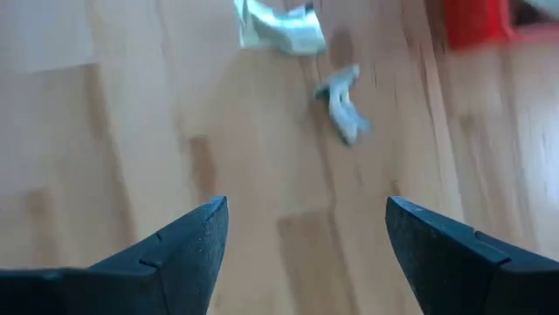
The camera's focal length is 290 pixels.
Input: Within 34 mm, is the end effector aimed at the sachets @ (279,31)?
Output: no
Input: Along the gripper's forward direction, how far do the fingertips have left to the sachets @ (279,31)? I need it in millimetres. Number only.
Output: 91
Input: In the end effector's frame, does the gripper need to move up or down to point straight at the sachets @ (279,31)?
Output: up
